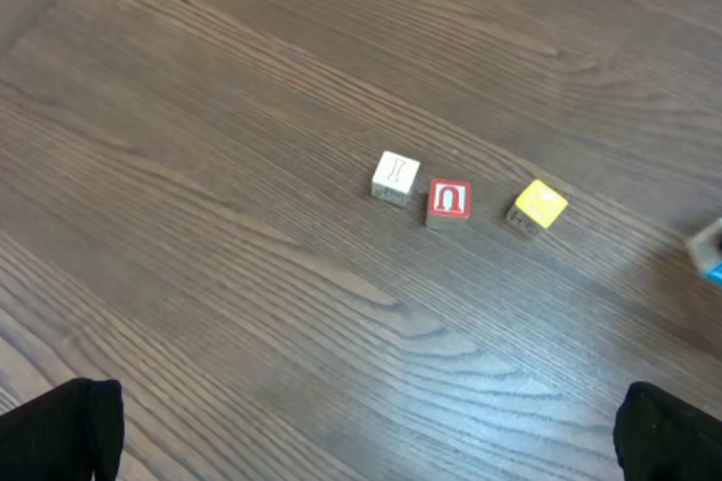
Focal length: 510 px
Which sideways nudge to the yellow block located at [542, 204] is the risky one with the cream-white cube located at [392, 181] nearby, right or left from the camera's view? Left
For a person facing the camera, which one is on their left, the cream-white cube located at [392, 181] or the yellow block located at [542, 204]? The yellow block
